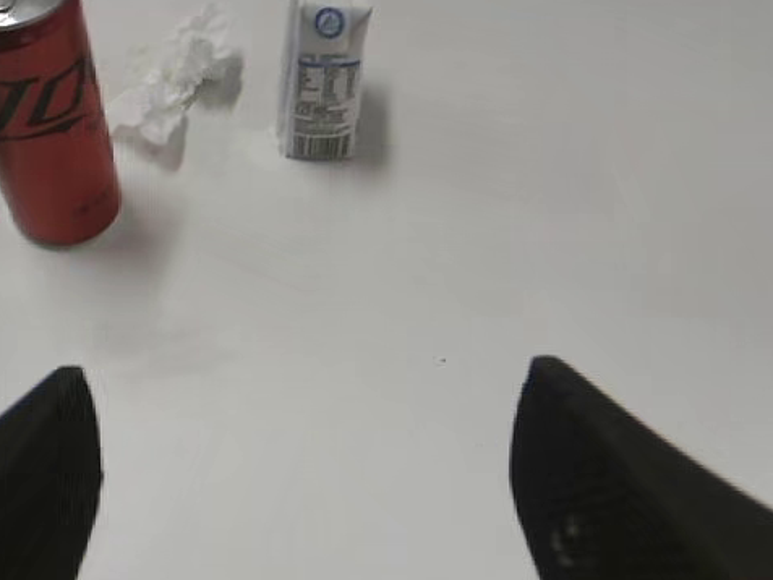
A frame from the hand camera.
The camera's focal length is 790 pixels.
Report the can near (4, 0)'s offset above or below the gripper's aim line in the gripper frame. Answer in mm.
up by 39 mm
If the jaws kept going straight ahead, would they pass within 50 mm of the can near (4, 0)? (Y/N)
N
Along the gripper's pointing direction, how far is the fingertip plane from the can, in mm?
~209 mm
